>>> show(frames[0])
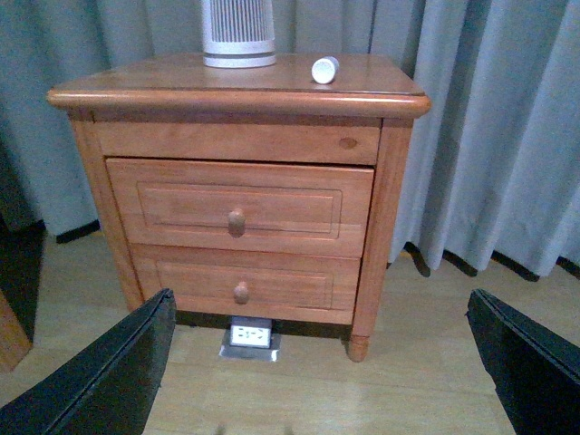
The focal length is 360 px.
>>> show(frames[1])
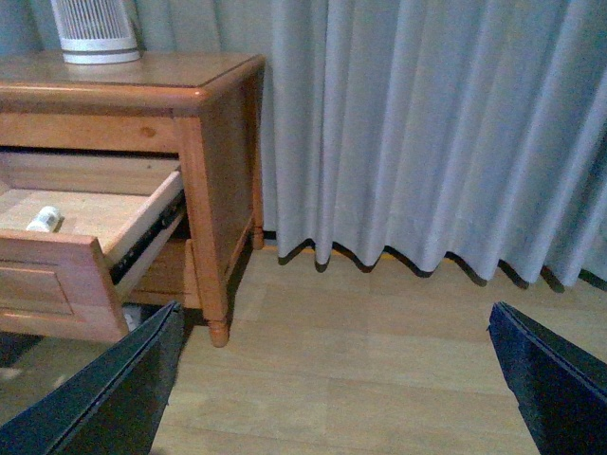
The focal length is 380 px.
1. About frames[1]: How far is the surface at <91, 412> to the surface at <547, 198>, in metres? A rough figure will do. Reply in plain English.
~0.95 m
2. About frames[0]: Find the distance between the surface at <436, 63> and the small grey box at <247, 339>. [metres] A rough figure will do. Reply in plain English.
It's about 0.66 m.
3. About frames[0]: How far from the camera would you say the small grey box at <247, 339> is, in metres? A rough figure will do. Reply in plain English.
The small grey box at <247, 339> sits about 0.73 m away.
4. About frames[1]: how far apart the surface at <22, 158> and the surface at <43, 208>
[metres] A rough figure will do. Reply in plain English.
Just about 0.09 m.
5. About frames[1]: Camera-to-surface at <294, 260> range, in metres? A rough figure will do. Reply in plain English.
Roughly 1.02 m.
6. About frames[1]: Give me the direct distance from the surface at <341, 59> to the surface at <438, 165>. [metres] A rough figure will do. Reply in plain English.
Looks like 0.31 m.
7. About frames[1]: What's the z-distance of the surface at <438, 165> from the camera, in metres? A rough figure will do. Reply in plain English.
The camera is 0.82 m from the surface at <438, 165>.
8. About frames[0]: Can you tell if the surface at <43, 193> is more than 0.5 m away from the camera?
yes
